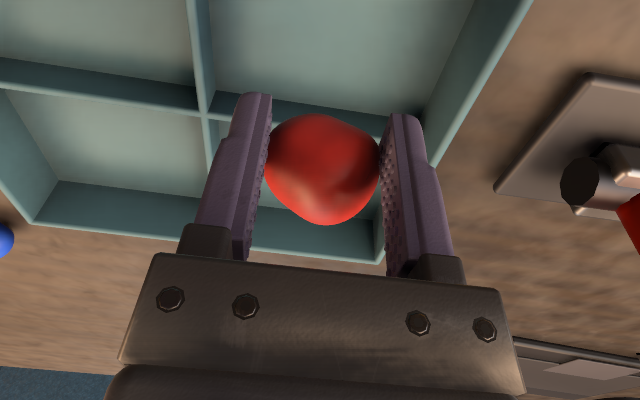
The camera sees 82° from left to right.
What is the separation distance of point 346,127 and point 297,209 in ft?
0.106

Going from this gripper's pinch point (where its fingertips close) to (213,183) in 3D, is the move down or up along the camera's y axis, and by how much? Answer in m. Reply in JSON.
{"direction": "down", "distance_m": 0.023}

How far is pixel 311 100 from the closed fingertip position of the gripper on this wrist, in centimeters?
9.7

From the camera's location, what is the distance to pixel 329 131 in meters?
0.121

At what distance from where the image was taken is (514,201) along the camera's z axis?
299mm

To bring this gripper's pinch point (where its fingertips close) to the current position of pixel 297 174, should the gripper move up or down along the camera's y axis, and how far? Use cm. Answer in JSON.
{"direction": "down", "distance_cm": 1.9}

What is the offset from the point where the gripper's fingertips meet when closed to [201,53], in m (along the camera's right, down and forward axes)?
(-0.059, -0.043, 0.049)

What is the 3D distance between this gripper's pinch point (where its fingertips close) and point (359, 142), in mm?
14

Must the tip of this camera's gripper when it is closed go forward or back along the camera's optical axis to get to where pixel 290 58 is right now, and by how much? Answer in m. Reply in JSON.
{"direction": "forward", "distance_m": 0.071}

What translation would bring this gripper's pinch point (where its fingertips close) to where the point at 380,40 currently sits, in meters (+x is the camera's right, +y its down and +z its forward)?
(0.028, -0.054, 0.060)

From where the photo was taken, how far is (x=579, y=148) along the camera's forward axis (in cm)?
23.2

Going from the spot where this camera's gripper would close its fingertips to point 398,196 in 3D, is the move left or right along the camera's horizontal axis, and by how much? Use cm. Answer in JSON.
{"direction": "right", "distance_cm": 1.9}

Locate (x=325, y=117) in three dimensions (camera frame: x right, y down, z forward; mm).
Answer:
(2, -29, 128)

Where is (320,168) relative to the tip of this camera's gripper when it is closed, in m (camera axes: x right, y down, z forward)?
(-0.003, 0.017, -0.014)

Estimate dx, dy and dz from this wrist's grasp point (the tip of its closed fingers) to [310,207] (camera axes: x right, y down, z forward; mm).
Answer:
(-6, 29, -8)

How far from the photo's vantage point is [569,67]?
206 millimetres

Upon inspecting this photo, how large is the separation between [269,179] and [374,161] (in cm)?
3.6

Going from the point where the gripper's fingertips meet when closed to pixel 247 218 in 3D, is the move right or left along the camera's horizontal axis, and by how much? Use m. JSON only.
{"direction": "left", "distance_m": 0.020}

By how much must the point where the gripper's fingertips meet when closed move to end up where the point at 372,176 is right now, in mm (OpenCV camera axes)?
(15, 19, -4)

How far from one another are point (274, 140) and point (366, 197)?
1.42 inches
